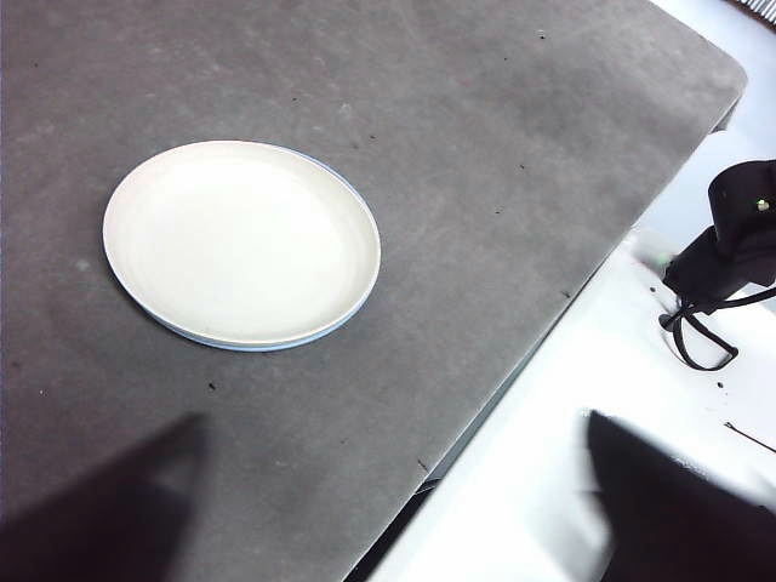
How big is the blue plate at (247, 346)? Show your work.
True size ≈ 21.1 cm
Endpoints: (103, 246), (380, 246)
Size in pixels = 380 - 103 = 277 px
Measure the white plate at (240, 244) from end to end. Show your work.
True size ≈ 21.1 cm
Endpoints: (103, 246), (380, 246)
Size in pixels = 380 - 103 = 277 px
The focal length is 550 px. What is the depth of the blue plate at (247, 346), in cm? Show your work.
Depth = focal length × true size / size in pixels = 550 × 21.1 / 277 = 41.9 cm
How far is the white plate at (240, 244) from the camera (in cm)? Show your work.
Depth = focal length × true size / size in pixels = 550 × 21.1 / 277 = 41.9 cm
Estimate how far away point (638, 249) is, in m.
0.563
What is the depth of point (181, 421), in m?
0.367
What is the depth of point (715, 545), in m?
0.074
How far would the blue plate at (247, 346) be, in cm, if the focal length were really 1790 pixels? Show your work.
Depth = focal length × true size / size in pixels = 1790 × 21.1 / 277 = 136.4 cm
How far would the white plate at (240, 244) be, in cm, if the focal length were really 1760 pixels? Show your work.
Depth = focal length × true size / size in pixels = 1760 × 21.1 / 277 = 134.1 cm
